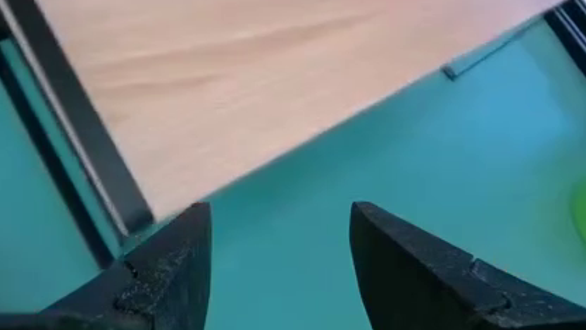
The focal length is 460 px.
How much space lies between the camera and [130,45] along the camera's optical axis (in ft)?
0.687

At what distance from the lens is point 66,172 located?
0.317m

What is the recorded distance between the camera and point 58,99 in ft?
0.518

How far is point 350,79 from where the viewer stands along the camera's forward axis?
0.266 m

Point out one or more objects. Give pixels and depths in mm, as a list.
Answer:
- black leg (35, 126): 317 mm

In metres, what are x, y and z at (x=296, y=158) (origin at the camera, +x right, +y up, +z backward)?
(0.002, 0.006, -0.410)

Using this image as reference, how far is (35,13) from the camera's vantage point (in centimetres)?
16.2

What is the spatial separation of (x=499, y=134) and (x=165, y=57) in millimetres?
421

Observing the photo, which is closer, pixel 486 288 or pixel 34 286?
pixel 486 288

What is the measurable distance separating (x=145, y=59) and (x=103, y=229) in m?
0.157

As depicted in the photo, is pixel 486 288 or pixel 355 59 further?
pixel 355 59

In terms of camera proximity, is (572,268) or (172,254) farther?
(572,268)

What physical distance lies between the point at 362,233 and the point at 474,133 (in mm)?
448

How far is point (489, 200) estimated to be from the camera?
48.4 centimetres

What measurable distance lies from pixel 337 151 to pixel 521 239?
211mm

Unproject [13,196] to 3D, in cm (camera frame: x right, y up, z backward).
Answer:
(-19.5, -2.2, -29.8)

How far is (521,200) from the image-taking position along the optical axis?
50.1 centimetres

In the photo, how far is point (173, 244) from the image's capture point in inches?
3.11
